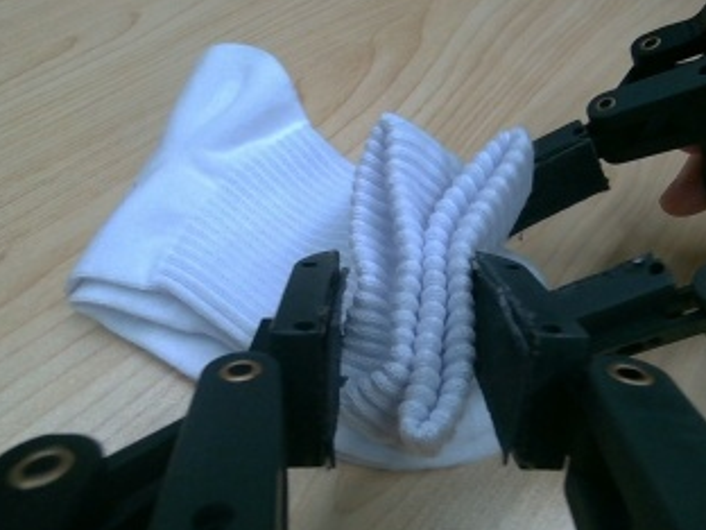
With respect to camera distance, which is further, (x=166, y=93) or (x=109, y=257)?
(x=166, y=93)

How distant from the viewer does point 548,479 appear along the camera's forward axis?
128 mm

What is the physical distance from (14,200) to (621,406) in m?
0.19

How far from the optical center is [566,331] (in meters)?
0.07

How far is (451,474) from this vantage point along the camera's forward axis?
5.01 inches

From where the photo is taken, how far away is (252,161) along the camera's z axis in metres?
0.15

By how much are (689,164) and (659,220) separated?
0.04 metres

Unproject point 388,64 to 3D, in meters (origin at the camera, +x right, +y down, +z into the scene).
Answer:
(0.017, -0.096, 0.235)

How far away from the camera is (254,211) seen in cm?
14.8

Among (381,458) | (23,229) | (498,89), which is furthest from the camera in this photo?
(498,89)

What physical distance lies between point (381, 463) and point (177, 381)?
6.0cm

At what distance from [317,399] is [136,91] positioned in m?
0.18

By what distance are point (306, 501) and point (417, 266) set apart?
66 millimetres

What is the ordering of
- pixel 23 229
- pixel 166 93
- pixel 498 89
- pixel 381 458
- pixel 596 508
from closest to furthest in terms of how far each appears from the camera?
pixel 596 508 → pixel 381 458 → pixel 23 229 → pixel 166 93 → pixel 498 89

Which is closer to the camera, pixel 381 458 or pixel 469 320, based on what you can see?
pixel 469 320

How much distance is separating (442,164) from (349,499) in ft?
0.29

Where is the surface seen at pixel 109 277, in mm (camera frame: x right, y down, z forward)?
(-65, 3, 132)

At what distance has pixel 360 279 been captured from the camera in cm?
10.2

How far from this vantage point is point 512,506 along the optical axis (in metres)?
0.12

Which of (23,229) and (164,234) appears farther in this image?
(23,229)

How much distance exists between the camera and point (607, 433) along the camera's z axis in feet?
0.20

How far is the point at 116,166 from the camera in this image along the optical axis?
0.599 ft

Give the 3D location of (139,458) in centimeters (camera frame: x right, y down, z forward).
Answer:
(-2.7, 2.5, 6.2)
